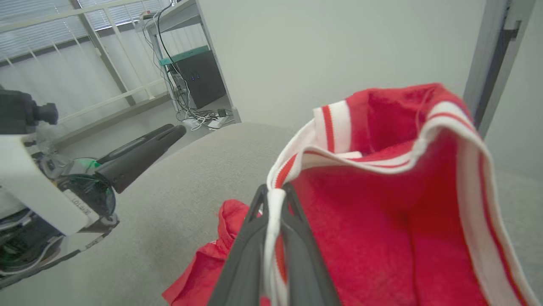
- camera to the surface at (x=298, y=84) distance pls
(Unit: cm) Answer in JSON.
- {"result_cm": 79.7}
- From this vantage point, how far off is the surface at (x=258, y=142), in cm? Answer in JSON.
- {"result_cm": 48.5}
- The surface at (x=300, y=118) — depth, in cm? Answer in JSON.
- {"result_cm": 88.7}
- Camera distance of the surface at (x=262, y=90), in cm? Answer in JSON.
- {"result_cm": 95.1}
- Distance of the surface at (x=324, y=88) from the lens, in cm? Answer in JSON.
- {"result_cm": 73.0}
- how much further back is the surface at (x=300, y=102) compared to the surface at (x=44, y=199)
(Unit: cm) Answer in JSON.
- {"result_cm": 70.2}
- I'd like to know the distance between the surface at (x=262, y=90) and the surface at (x=298, y=84). (Unit: cm) Answer in JSON.
- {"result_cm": 21.1}
